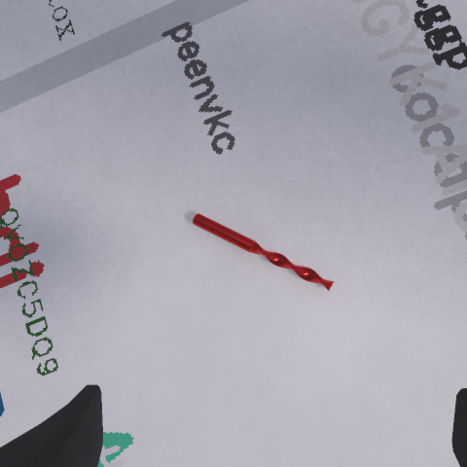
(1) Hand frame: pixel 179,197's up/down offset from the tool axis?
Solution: up 0.5in
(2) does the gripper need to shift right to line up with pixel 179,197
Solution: no
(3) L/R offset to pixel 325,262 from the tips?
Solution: right 1.1in
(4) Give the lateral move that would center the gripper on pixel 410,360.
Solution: right 2.1in
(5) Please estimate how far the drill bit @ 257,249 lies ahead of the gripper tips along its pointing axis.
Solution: approx. 4.9in
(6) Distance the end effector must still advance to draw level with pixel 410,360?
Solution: approx. 3.9in
